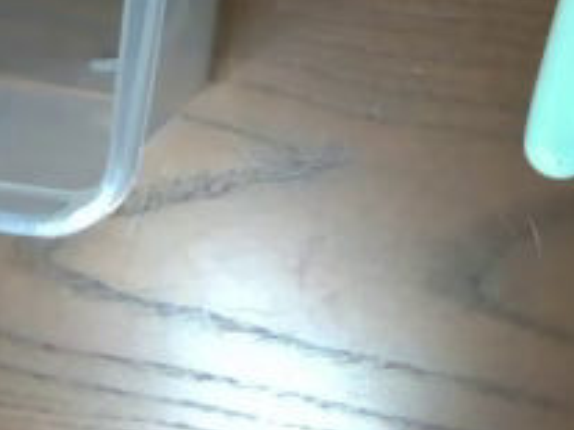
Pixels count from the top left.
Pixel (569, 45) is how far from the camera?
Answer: 25.1 centimeters
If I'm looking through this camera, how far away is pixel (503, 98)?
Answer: 26.3 centimeters
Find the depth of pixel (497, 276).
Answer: 27.9 centimeters
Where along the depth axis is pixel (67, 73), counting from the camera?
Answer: 28.6 centimeters
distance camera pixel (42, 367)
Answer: 31.7 centimeters
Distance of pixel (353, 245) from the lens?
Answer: 28.5 centimeters
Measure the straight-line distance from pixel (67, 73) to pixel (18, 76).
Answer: 1.7 centimeters
